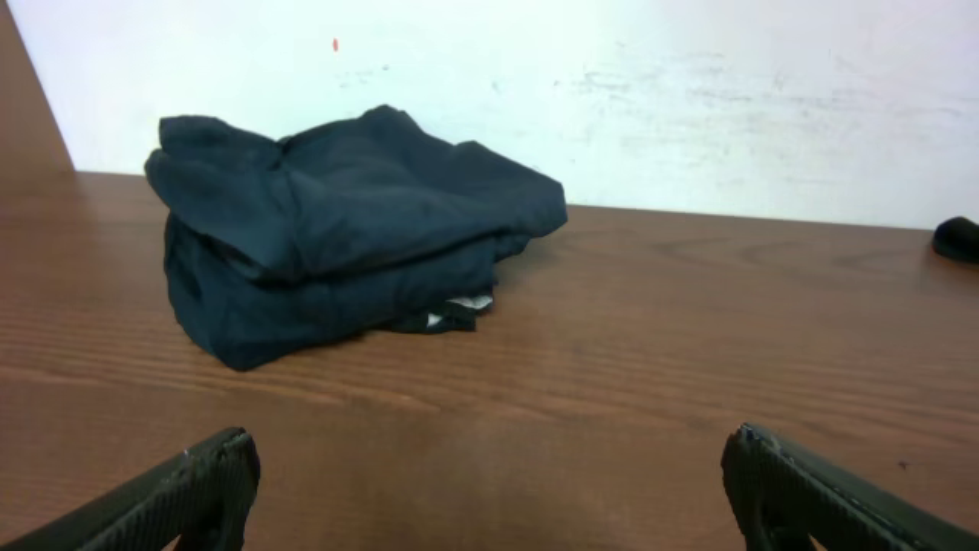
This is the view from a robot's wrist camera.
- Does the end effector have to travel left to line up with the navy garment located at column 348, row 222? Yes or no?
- yes
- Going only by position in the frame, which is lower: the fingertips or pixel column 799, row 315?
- the fingertips
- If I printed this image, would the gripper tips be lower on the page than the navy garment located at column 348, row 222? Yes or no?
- yes
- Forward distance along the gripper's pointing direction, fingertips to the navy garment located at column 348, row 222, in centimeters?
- 20.9 centimeters
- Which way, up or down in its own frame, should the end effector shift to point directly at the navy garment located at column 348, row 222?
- down
